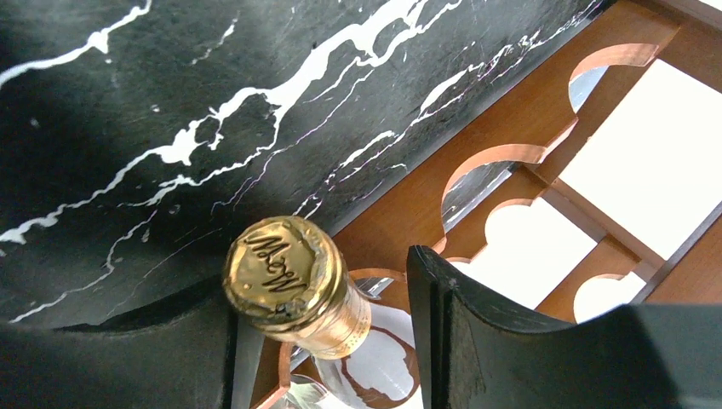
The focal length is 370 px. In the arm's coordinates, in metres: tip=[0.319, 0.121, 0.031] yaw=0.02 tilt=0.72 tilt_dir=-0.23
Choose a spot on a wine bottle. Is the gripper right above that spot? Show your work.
Wine bottle: pixel (289, 287)
Going straight down, the gripper lands at: (311, 218)
Offset right in the picture ~ -0.029 m
Offset up in the picture ~ 0.056 m, ignoring height (the point only appears below the landing spot because of the viewpoint)
Picture right, in the arm's axes = (cos(yaw), sin(yaw)) = (cos(0.02), sin(0.02)) = (1.000, 0.020)
Picture up, in the arm's axes = (-sin(yaw), cos(yaw)) = (-0.020, 1.000)
Move = offset right * picture right + offset up * picture up = -0.029 * (1.000, 0.020) + 0.056 * (-0.020, 1.000) = (-0.030, 0.055) m
New position = tip + move = (0.319, 0.121) + (-0.030, 0.055) = (0.289, 0.176) m
Length of the move = sqrt((-0.030)**2 + 0.055**2) = 0.063 m
Lined up (within 0.02 m)? 0.063 >= 0.02, so no
